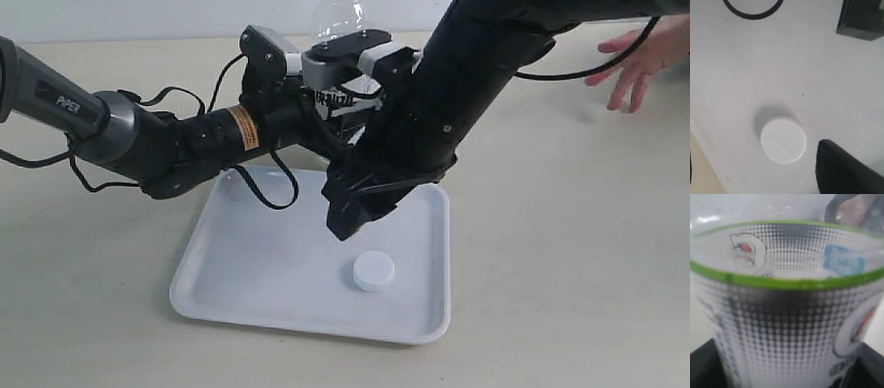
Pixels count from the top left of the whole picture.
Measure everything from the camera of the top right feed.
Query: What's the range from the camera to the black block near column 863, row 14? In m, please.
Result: 0.109 m
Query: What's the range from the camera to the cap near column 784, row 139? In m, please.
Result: 0.216 m
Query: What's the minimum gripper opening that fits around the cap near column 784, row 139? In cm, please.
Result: 4.1 cm
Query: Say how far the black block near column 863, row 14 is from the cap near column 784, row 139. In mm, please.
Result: 134 mm
